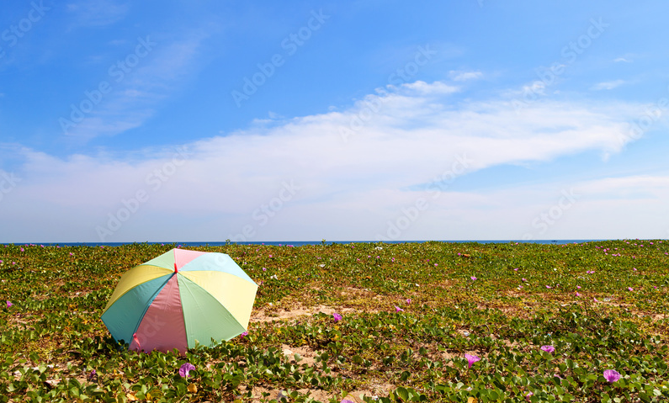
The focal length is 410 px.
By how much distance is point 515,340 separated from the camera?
636 centimetres

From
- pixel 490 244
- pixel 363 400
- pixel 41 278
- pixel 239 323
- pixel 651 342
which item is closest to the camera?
pixel 363 400

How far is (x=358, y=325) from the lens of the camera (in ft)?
22.0

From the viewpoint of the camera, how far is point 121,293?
5060 millimetres

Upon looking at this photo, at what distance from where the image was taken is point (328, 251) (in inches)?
593

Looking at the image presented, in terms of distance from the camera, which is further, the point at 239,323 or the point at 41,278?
the point at 41,278

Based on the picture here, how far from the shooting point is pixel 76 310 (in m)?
7.49

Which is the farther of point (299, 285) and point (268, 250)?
point (268, 250)

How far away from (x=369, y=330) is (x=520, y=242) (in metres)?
14.8

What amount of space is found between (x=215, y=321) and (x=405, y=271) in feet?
26.7

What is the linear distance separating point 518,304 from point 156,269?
295 inches

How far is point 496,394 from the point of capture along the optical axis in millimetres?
3988

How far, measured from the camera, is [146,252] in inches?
515

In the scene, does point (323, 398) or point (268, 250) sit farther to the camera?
point (268, 250)

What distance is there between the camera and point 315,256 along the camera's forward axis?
1393 cm

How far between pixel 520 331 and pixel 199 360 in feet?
16.3

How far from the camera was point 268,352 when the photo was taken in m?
5.13

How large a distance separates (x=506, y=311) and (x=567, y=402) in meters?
4.61

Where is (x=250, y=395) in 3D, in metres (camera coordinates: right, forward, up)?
(-0.83, 4.01, -1.93)

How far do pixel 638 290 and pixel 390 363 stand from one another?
8.81 metres

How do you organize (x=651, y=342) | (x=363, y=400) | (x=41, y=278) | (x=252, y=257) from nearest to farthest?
(x=363, y=400) → (x=651, y=342) → (x=41, y=278) → (x=252, y=257)

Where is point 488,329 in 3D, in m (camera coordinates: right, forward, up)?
(2.54, 6.76, -2.12)

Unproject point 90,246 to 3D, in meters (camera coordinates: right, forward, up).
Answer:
(-8.56, 14.16, -1.59)
